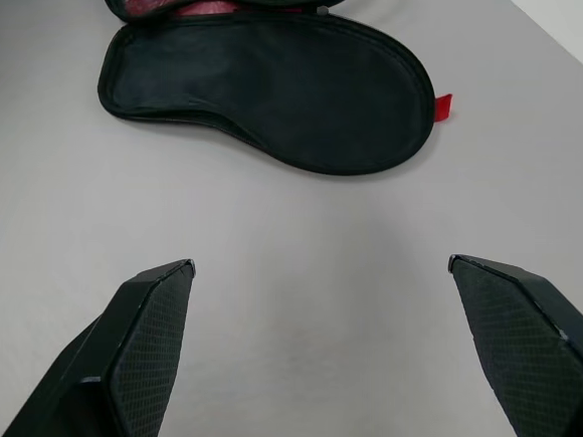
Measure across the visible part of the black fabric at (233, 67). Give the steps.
True size ≈ 26.8 cm
Edge pixels: (116, 35), (432, 124)
Size in pixels = √((432 - 116)² + (124 - 35)²) = 328 px
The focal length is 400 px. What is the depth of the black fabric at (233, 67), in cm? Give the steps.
Depth = focal length · true size / size in pixels = 400 · 26.8 / 328 = 32.7 cm
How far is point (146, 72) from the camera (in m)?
0.303
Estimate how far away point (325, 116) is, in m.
0.312
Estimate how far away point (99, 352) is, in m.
0.062
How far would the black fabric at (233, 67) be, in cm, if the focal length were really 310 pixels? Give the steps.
Depth = focal length · true size / size in pixels = 310 · 26.8 / 328 = 25.3 cm
